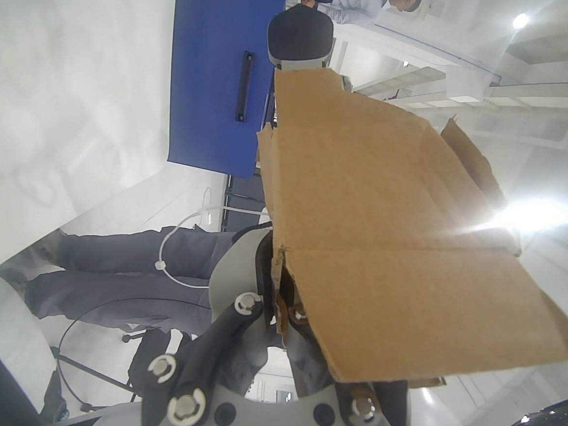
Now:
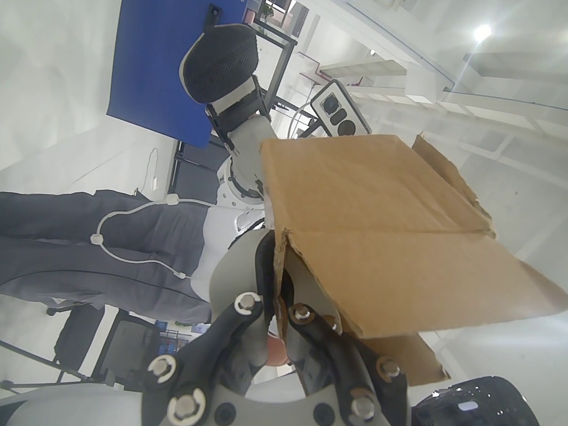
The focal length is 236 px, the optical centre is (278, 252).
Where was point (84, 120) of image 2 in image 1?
[150, 166]
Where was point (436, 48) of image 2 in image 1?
[473, 45]
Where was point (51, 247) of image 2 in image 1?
[126, 279]
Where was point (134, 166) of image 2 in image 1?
[191, 205]
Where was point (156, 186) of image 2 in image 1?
[210, 220]
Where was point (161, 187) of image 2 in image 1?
[215, 221]
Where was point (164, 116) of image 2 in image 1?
[214, 154]
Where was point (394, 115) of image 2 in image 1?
[439, 120]
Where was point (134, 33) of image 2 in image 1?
[184, 88]
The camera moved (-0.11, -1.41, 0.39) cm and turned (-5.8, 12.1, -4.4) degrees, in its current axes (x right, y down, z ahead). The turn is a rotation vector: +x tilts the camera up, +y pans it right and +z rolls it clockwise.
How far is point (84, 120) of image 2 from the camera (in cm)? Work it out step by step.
In image 1: (150, 166)
Lens distortion: too large to triangulate
Depth by eye ≈ 36.0 cm
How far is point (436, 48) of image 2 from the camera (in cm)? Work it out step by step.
In image 1: (473, 45)
Lens distortion: too large to triangulate
Depth by eye ≈ 404.9 cm
